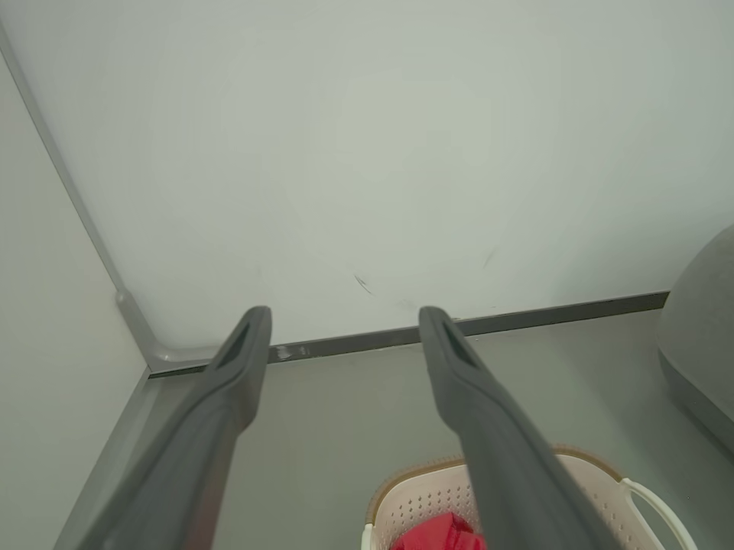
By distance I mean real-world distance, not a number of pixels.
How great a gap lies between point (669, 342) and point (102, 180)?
1048 mm

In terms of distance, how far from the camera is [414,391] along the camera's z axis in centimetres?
77.3

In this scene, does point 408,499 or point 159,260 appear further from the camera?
point 159,260

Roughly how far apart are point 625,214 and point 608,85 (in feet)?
0.887

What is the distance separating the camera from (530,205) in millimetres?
769

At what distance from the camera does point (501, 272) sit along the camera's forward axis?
840 millimetres

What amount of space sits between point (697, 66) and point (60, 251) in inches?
45.96

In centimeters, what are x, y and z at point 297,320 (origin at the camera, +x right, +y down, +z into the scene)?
(-16.4, 10.6, 85.5)

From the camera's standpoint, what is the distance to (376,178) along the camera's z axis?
28.27 inches

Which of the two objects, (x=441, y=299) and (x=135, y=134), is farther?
(x=441, y=299)

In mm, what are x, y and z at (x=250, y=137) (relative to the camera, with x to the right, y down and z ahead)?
(-210, -248, 666)

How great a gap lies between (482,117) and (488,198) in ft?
0.502

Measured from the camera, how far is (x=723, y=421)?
1.737ft

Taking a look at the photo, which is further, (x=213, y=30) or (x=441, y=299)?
(x=441, y=299)

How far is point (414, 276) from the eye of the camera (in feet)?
2.715

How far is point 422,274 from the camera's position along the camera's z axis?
32.49 inches

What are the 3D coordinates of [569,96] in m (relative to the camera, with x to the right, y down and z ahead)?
(0.359, -0.318, 0.673)

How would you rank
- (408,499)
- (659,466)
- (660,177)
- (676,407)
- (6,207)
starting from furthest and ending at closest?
(660,177)
(676,407)
(659,466)
(6,207)
(408,499)

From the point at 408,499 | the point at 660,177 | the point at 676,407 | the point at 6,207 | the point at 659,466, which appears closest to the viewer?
the point at 408,499

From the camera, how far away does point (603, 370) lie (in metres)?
0.775

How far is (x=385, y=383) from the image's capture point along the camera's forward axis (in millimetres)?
799

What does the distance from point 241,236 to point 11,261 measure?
36.4cm

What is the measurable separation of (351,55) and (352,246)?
343 mm
